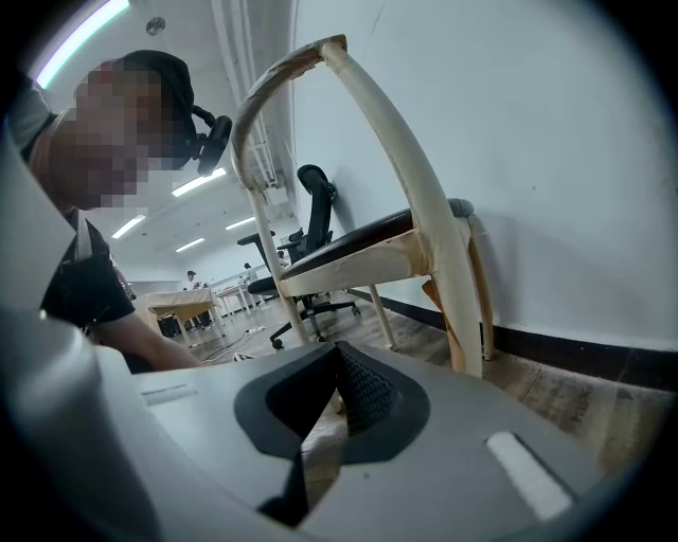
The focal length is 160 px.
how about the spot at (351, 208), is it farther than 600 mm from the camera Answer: Yes
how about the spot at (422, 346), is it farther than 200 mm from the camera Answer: Yes
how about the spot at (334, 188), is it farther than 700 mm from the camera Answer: Yes
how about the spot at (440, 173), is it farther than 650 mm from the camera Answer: No
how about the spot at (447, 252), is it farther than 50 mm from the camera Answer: Yes
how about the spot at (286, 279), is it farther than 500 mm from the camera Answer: No
